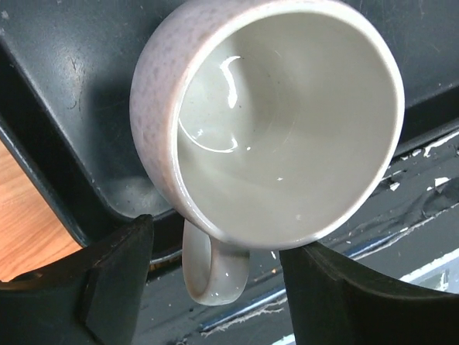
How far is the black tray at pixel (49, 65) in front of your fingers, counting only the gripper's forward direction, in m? 0.05 m.
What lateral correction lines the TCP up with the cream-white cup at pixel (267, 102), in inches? Best guess: 1 in right.
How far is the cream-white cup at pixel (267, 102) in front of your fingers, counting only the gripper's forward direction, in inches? That'd be 2 in.
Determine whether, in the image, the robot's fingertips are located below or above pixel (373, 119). In the image, the robot's fingertips are below pixel (373, 119).
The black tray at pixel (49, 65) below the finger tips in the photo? No.
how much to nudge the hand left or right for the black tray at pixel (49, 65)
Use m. Maybe 0.08 m left.
